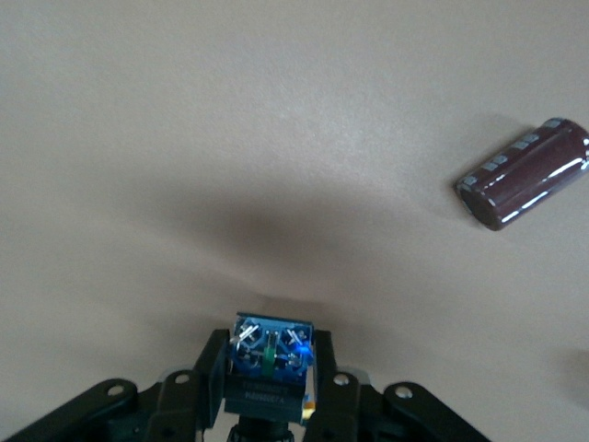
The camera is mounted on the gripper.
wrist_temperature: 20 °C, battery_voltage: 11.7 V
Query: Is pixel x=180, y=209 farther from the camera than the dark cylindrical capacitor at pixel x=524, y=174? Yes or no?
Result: Yes
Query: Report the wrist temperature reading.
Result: The wrist temperature is 20 °C.
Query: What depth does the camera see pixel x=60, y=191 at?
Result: It's about 19.0 cm away.
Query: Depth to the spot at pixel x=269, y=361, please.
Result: Roughly 14.8 cm from the viewpoint.
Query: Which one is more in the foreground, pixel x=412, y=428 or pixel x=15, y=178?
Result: Looks like pixel x=412, y=428.
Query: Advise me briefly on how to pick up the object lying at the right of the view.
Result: Grip gently across its curved sides.
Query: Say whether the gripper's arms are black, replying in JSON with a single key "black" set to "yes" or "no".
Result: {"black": "yes"}
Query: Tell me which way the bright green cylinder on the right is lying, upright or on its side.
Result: The cylinder on the right is dark brownish-red, not bright green, and it is lying on its side.
